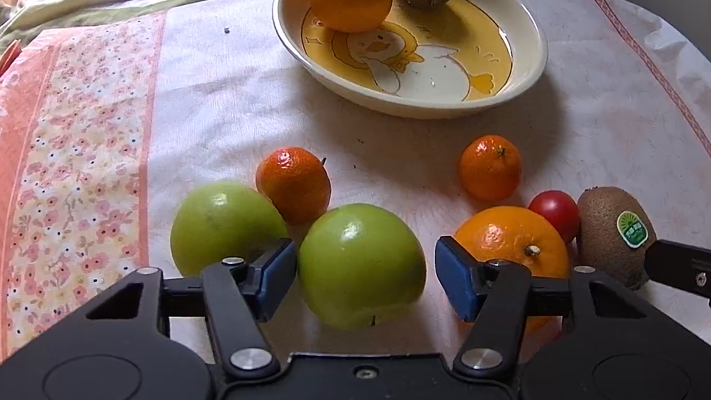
<question>Coming at the green apple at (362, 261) from the same side as the plain kiwi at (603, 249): is that the right or left in the camera image?
A) left
B) right</question>
<answer>B</answer>
<question>Which direction, right or left in the image, do you nudge the plain kiwi to move it farther from the green apple?
A) left
B) right</question>
<answer>B</answer>
